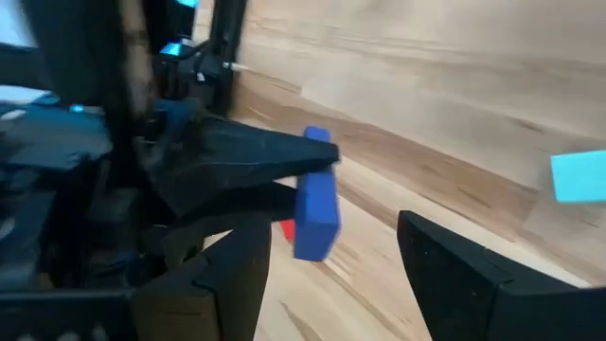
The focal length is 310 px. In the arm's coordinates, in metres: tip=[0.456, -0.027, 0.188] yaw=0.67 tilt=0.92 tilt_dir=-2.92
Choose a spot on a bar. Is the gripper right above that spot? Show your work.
Bar: pixel (317, 205)
Spot straight below the gripper: (511, 195)
Offset right in the picture ~ -0.017 m
Offset up in the picture ~ 0.004 m
Picture right, in the arm's axes = (cos(yaw), sin(yaw)) = (cos(0.67), sin(0.67)) = (0.784, 0.621)
Picture up, in the arm's axes = (-sin(yaw), cos(yaw)) = (-0.621, 0.784)
Move = offset right * picture right + offset up * picture up = -0.017 * (0.784, 0.621) + 0.004 * (-0.621, 0.784) = (-0.016, -0.007) m
Goal = tip + move = (0.456, -0.027) + (-0.016, -0.007) = (0.440, -0.034) m
Distance to move = sqrt((-0.016)**2 + (-0.007)**2) = 0.017 m
Lined up (within 0.02 m)? 0.017 < 0.02, so yes
